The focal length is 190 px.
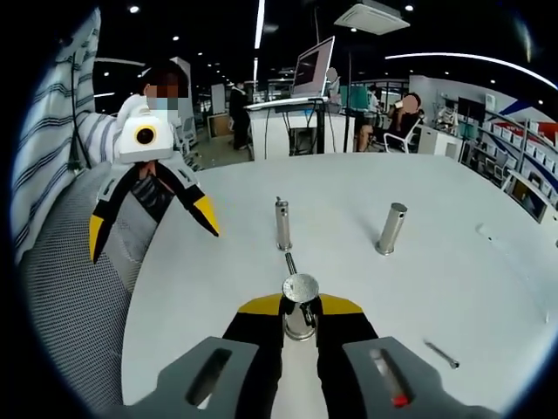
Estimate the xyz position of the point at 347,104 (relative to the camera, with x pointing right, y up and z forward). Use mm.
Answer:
(543, 1054, 1500)

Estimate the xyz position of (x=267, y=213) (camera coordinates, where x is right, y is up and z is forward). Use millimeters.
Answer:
(-37, 1, 288)

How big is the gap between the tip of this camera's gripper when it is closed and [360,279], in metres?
0.089

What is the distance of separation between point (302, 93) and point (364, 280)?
0.701 metres

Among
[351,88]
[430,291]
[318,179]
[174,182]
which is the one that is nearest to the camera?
[430,291]

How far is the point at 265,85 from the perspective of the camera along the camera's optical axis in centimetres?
408.8

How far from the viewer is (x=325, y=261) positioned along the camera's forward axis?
204 millimetres

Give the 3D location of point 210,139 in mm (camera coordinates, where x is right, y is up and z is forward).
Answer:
(-2293, 2126, 4621)

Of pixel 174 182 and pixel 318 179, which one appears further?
pixel 318 179

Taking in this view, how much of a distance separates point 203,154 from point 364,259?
3972 mm

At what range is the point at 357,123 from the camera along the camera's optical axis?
209.4cm

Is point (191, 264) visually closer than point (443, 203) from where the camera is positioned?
Yes

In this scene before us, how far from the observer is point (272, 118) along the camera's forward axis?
5.650 ft

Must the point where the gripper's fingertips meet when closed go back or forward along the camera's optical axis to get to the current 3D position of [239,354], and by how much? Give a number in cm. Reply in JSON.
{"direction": "back", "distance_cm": 7.7}

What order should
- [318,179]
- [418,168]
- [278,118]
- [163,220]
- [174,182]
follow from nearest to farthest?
[174,182] < [163,220] < [318,179] < [418,168] < [278,118]

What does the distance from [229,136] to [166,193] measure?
4672 millimetres

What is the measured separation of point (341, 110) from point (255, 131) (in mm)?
987

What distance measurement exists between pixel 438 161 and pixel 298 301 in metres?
0.847

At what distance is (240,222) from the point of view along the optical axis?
27.1 centimetres

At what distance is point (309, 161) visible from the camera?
19.41 inches

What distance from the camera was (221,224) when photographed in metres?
0.266

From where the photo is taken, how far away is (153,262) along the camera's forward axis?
7.78 inches

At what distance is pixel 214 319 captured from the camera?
143 millimetres

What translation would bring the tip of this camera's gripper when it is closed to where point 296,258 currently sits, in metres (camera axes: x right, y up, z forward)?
(0.003, 0.010, 0.084)

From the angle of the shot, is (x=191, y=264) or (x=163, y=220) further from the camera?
(x=163, y=220)

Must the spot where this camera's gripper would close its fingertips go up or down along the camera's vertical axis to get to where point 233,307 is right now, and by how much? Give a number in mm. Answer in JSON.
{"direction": "down", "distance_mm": 29}

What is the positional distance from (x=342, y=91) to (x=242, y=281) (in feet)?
6.351
